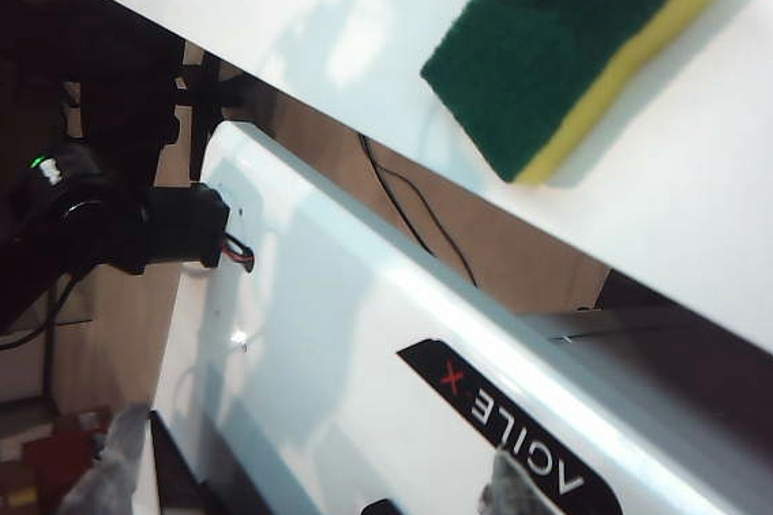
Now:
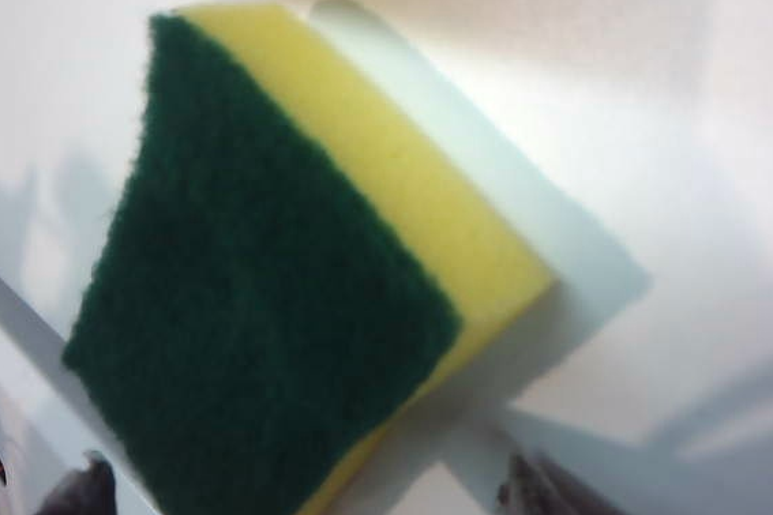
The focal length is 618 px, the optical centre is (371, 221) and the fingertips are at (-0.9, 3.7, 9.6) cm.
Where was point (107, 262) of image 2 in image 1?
[476, 0]
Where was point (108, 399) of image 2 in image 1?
[450, 87]
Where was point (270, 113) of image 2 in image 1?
out of view
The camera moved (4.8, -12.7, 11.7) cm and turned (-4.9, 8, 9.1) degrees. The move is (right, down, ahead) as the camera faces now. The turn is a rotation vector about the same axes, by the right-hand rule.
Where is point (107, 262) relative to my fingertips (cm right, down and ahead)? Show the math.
Match in image 1: (476, 0)
Lens distortion: small
Without the rotation = (476, 0) rotated by (4.9, -8, -9.1) degrees = (350, -66)
Parallax in y = -66 - 262 = -328 px
Pixels from centre = -66 - 221 = -287 px
Depth = (focal length × move down - pixels from centre × move ahead) / parallax = (618 × (-12.7) - (-287) × 11.7) / (-328) = (-7848.6 - (-3357.9)) / (-328) = -4490.7 / (-328) = 13.7 cm
Right of the camera = (x - centre x) × depth / focal length = (107 - 371) × 13.7 / 618 = -5.9 cm
Down from the camera = (y - centre y) × depth / focal length = (262 - 221) × 13.7 / 618 = 0.9 cm
Offset = (right, down, depth) - fingertips = (-5.9, 0.9, 13.7) - (-0.9, 3.7, 9.6) = (-5.0, -2.8, 4.1) cm
Between the fingers? no
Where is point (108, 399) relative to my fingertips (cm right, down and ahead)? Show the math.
Match in image 1: (450, 87)
Lens distortion: small
Without the rotation = (450, 87) rotated by (4.9, -8, -9.1) degrees = (338, 27)
Parallax in y = 27 - 399 = -372 px
Pixels from centre = 27 - 221 = -194 px
Depth = (focal length × move down - pixels from centre × move ahead) / parallax = (618 × (-12.7) - (-194) × 11.7) / (-372) = (-7848.6 - (-2269.8)) / (-372) = -5578.8 / (-372) = 15.0 cm
Right of the camera = (x - centre x) × depth / focal length = (108 - 371) × 15.0 / 618 = -6.4 cm
Down from the camera = (y - centre y) × depth / focal length = (399 - 221) × 15.0 / 618 = 4.3 cm
Offset = (right, down, depth) - fingertips = (-6.4, 4.3, 15.0) - (-0.9, 3.7, 9.6) = (-5.5, 0.6, 5.4) cm
Between the fingers? no
